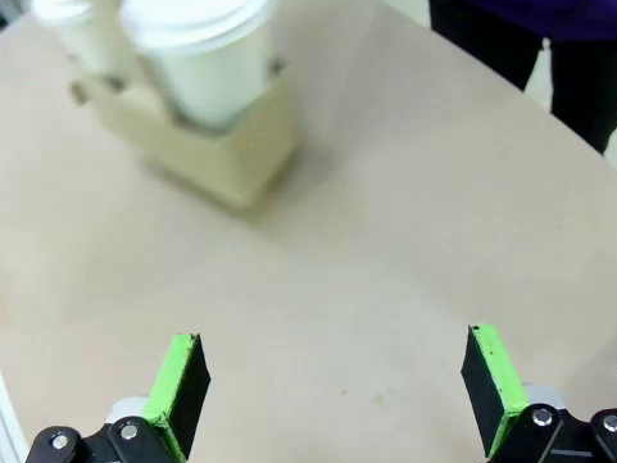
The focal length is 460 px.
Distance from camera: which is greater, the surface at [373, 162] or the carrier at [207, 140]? The surface at [373, 162] is farther.
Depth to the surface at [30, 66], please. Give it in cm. Estimated at 63 cm.
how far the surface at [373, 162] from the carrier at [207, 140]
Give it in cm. Estimated: 16 cm.
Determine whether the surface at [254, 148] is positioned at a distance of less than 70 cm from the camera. yes
